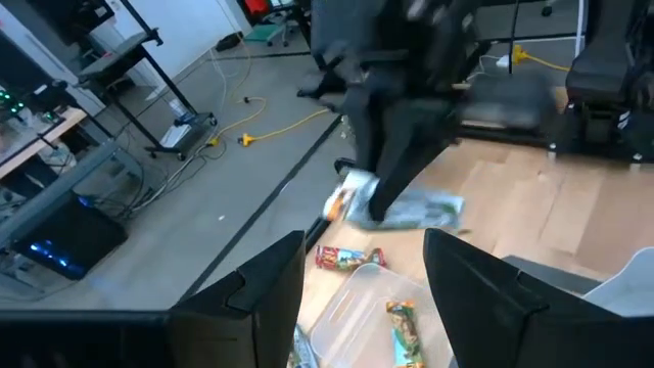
**Now find how far the point at (465,291) is from the green-brown bar @ (403,335). Round it. Spell it out.**
forty centimetres

**Would the point at (226,187) be farther from the viewpoint than the green-brown bar @ (403,335)? Answer yes or no.**
yes

**depth from camera for the point at (122,217)
Round it. Spell it out.**
two hundred eighty-four centimetres

**In terms of distance from the camera, does the point at (417,301) exceed the point at (47,265)? Answer yes or no.**
no

**Is it more than 4 centimetres from the camera to the point at (465,291)? Answer yes or no.**
yes

**For this image, determine the depth of the point at (124,285). Round it. Spell it out.**
two hundred twenty-two centimetres

